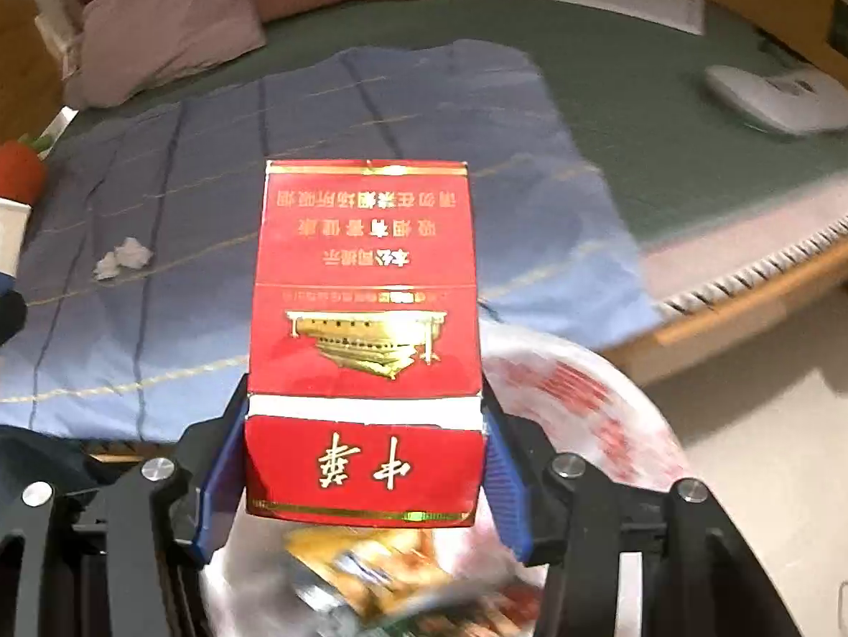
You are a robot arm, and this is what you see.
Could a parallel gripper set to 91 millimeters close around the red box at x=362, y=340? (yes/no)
yes
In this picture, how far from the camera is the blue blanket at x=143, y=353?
0.400 meters
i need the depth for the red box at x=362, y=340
0.101 meters
